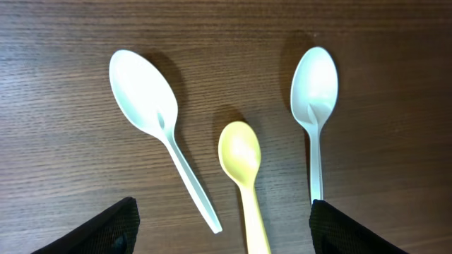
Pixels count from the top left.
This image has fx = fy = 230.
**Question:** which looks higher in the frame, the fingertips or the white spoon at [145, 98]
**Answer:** the white spoon at [145, 98]

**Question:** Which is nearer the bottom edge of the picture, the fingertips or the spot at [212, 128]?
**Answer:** the fingertips

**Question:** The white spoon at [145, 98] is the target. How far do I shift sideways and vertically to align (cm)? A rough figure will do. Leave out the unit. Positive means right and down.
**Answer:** (-5, -2)

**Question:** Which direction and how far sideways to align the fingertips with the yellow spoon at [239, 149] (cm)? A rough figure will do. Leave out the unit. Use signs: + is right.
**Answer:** 1

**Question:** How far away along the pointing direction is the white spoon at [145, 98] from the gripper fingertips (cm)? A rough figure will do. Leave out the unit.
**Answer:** 8

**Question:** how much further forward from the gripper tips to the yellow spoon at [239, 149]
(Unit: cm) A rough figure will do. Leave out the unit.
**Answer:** 8

